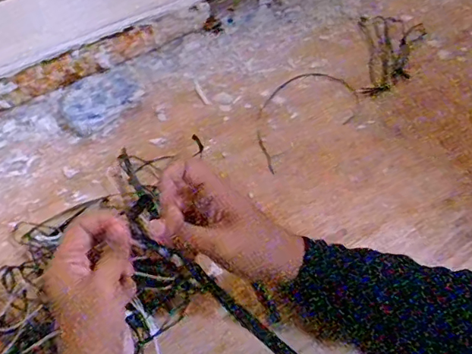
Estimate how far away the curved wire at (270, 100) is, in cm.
60.2
